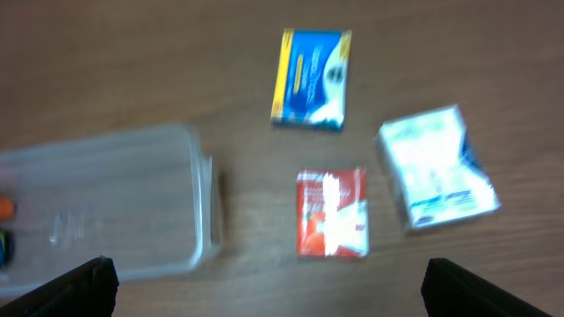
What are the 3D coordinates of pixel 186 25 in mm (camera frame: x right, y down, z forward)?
(-135, -187, 449)

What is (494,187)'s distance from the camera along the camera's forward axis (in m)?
0.353

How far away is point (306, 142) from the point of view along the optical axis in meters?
0.385

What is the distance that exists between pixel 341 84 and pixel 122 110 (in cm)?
28.4

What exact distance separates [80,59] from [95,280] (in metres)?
0.474

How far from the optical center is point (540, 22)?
40.0cm

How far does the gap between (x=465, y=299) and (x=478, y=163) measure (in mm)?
332

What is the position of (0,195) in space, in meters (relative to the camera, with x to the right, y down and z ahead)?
(-0.352, 0.046, 0.384)

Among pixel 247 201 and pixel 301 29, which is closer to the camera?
pixel 247 201

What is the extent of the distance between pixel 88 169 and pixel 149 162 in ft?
0.240

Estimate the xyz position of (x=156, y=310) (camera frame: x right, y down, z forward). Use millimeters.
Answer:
(-138, 167, 347)

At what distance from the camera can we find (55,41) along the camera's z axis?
46.4 cm

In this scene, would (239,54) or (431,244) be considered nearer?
(431,244)

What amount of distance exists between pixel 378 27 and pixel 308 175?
0.727 feet

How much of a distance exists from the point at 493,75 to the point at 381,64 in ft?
0.414

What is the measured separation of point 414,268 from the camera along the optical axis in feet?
1.107

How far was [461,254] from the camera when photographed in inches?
13.29

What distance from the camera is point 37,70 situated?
0.452m

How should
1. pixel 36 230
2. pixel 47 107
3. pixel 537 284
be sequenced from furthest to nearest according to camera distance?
pixel 47 107
pixel 36 230
pixel 537 284

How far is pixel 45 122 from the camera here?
1.400 ft

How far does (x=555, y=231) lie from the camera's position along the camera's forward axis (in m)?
0.336

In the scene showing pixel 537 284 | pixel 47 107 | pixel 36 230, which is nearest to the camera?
pixel 537 284

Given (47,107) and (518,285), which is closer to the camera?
(518,285)
